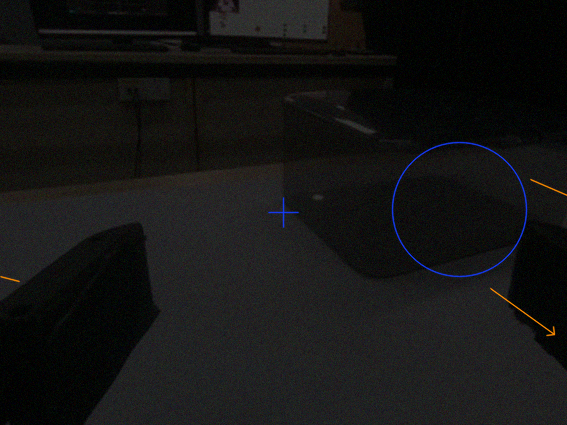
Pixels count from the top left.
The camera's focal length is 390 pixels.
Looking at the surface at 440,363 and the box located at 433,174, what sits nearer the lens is the surface at 440,363.
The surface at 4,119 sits 120.8 centimetres from the camera.
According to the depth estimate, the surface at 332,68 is 126.1 centimetres from the camera.
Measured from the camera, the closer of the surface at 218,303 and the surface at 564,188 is the surface at 218,303.
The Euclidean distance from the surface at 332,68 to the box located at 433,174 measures 110.9 centimetres.
